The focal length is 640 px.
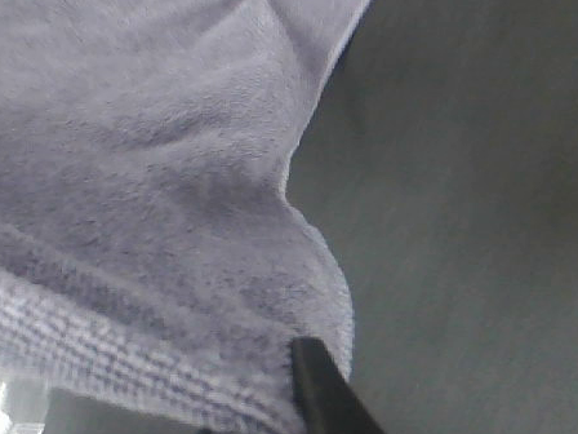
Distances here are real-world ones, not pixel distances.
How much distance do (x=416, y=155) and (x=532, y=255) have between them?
8.3 centimetres

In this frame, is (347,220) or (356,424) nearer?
(356,424)

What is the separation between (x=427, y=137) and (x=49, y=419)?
293 mm

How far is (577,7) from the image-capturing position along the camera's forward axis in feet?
1.142

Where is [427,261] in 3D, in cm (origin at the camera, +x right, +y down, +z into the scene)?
(7.8, 2.5, 36.5)

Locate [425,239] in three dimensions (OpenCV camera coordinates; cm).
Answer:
(7.7, 1.3, 36.5)

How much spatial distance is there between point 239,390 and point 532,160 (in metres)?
0.299

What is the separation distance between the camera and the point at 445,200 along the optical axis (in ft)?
1.189

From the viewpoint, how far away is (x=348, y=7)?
36.7cm

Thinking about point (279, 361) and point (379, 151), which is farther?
point (379, 151)

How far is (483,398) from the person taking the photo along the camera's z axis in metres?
0.361

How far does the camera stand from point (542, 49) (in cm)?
35.2

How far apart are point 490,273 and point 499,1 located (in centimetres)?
14.8

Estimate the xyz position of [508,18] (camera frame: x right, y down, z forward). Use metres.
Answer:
(0.119, -0.107, 0.355)

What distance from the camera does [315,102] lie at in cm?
36.7

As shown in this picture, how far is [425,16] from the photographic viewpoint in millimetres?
362

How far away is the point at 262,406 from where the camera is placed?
91 mm

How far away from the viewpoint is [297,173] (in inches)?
14.86

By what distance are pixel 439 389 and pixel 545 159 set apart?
13.9 cm

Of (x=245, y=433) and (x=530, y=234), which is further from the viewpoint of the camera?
(x=530, y=234)

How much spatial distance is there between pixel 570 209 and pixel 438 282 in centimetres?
8.0
